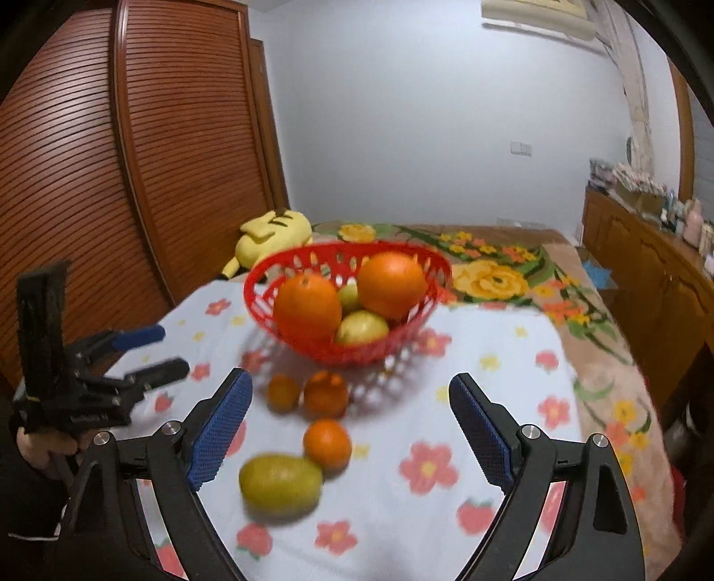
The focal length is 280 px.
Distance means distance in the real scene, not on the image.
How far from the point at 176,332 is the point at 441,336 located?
0.435m

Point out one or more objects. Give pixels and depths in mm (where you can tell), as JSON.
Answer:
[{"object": "flowered bedspread", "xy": [491, 273], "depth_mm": 960}, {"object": "yellow-green lemon", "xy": [280, 482], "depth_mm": 164}, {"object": "red perforated basket", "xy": [263, 277]}]

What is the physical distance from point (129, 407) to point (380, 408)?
0.233 meters

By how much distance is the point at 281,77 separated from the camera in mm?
1696

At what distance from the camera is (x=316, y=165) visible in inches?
82.85

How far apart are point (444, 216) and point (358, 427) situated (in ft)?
6.679

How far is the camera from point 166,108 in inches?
24.96

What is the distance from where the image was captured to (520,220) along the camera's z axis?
69.80 inches

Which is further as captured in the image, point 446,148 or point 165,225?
point 446,148

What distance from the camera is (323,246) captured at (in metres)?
0.415

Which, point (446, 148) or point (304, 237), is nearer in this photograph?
point (304, 237)

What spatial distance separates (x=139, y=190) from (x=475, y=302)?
1.155 m

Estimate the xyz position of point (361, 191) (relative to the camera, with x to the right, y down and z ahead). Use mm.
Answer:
(90, -849, 2114)

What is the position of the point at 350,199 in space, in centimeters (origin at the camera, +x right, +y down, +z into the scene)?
(0.0, -80.5, 219.1)

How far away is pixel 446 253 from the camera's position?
1.141 meters

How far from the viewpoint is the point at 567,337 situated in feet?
2.001

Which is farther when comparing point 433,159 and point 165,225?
point 433,159

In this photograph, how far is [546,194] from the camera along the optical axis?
1570 millimetres
